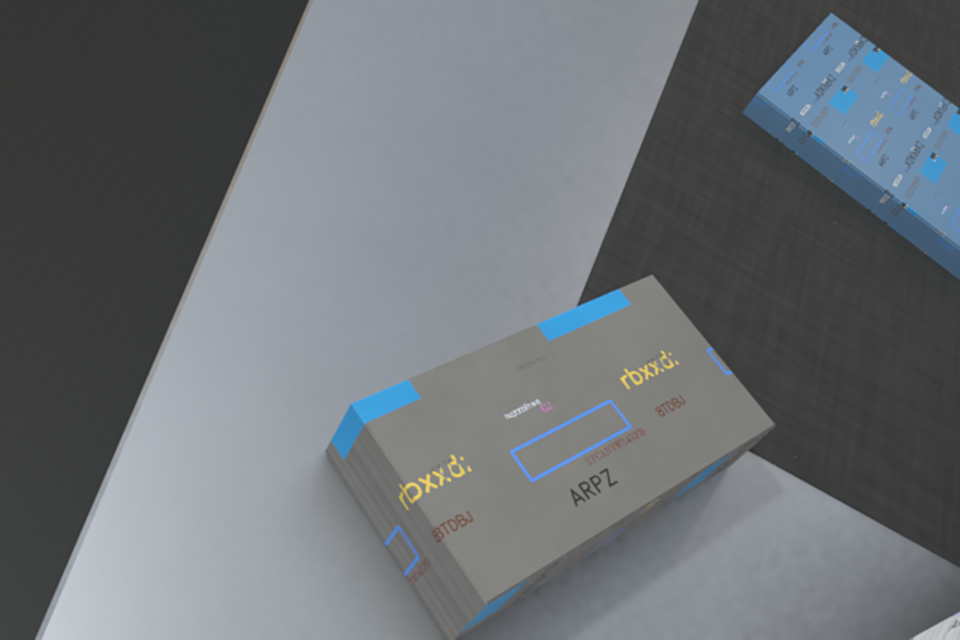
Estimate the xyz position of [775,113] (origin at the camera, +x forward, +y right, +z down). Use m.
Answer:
(0.660, 0.177, -0.124)

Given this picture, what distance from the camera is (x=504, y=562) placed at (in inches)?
15.06

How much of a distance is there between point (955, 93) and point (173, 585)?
658 mm

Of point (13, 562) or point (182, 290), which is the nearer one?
point (13, 562)

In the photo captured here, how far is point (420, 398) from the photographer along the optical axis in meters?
0.410

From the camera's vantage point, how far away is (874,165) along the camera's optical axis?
66.1 centimetres

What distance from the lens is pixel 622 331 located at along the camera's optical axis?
18.50 inches

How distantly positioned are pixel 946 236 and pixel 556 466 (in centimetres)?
35.1

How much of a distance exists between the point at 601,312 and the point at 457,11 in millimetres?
238

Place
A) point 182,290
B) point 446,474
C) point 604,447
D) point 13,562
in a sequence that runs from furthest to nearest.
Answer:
point 182,290, point 13,562, point 604,447, point 446,474

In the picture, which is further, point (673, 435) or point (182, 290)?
point (182, 290)

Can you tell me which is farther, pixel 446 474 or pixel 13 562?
pixel 13 562

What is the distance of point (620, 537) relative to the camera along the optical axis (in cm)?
45.4

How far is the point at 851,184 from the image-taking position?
25.93 inches

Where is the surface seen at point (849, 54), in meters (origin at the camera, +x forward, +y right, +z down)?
(0.729, 0.244, -0.175)

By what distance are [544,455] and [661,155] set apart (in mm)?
258

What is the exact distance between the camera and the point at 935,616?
1.618ft

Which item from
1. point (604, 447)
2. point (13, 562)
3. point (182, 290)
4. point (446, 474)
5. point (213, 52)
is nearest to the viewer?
point (446, 474)

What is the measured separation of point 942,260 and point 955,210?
36 millimetres

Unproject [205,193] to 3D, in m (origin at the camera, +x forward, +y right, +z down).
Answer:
(1.518, -0.377, -0.174)

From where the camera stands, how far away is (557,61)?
632mm

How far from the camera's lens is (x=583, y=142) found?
0.598 metres

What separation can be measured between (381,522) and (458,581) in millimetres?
43
